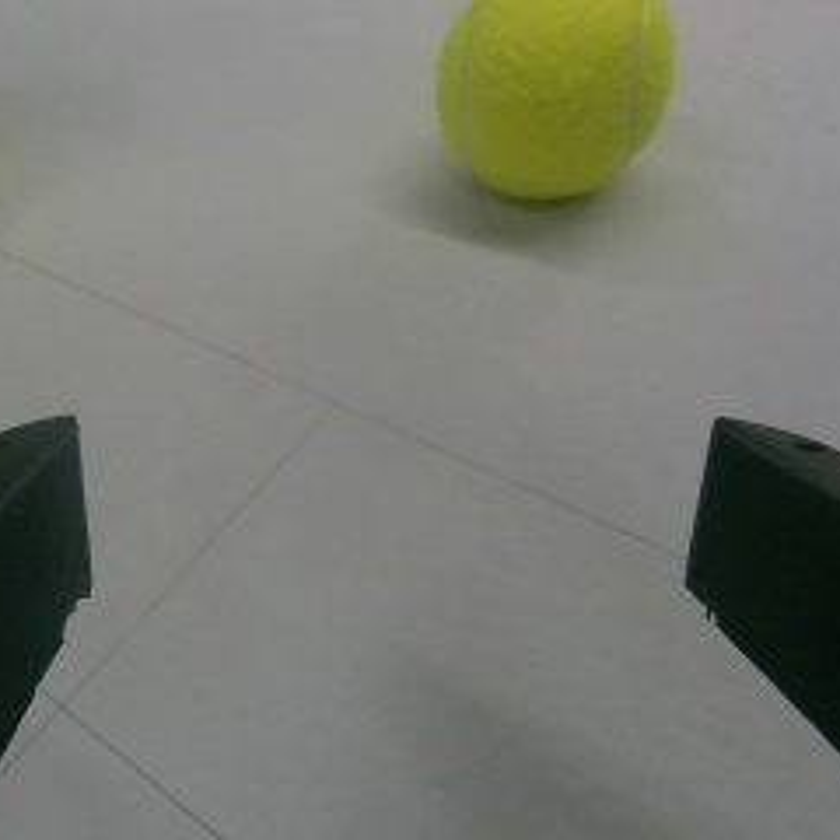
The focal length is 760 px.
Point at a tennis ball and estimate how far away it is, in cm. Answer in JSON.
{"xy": [558, 64], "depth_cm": 19.6}
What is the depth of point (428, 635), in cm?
14.8
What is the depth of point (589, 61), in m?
0.195
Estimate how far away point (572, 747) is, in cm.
13.2
